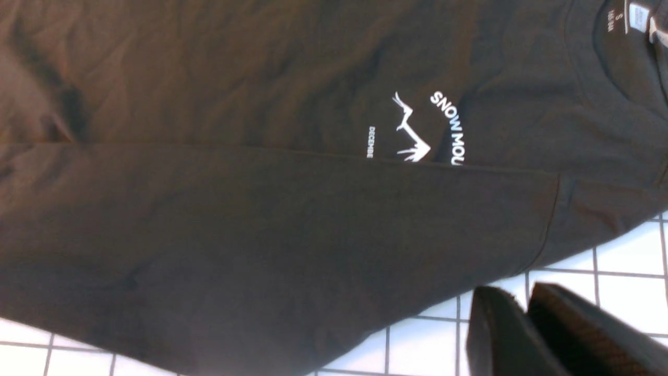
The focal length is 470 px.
The camera sees the spot at pixel column 202, row 59 at a depth of 375mm.
The depth of the spot at pixel column 151, row 26 is 382mm.
The depth of the spot at pixel column 139, row 258 is 345mm.
distance from the spot at pixel column 50, row 351 to the spot at pixel column 151, row 26 is roughly 255mm
Between the spot at pixel column 486, row 222 and the spot at pixel column 139, row 258, the distance is 252mm.
From the spot at pixel column 202, row 59 to the spot at pixel column 372, row 114 it is 141mm.
Along the camera's viewing axis, the spot at pixel column 50, row 351 is 335mm out.
